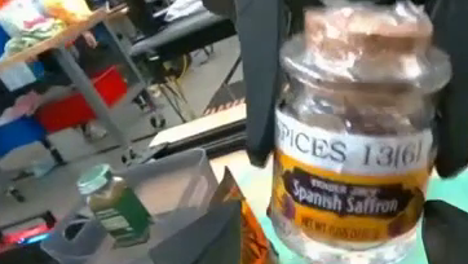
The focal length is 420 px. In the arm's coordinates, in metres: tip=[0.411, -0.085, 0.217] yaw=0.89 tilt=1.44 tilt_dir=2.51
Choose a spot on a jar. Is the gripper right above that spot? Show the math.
Jar: pixel (365, 66)
Where the gripper would land: (334, 216)
Gap right in the image ≈ 0.019 m
Gap up in the image ≈ -0.008 m (measured in the arm's xy plane; from this camera angle, the point appears above the landing spot)
Image right, in the arm's axes = (cos(yaw), sin(yaw)) = (cos(0.89), sin(0.89)) = (0.629, 0.777)
Image up, in the arm's axes = (-sin(yaw), cos(yaw)) = (-0.777, 0.629)
Move = gap right × image right + gap up × image up = 0.019 × (0.629, 0.777) + (-0.008) × (-0.777, 0.629) = (0.018, 0.010) m
Goal = tip + move = (0.411, -0.085) + (0.018, 0.010) = (0.429, -0.075) m
Length of the move = √(0.018² + 0.010²) = 0.021 m
Lined up (within 0.02 m)? 0.021 ≥ 0.02, so no
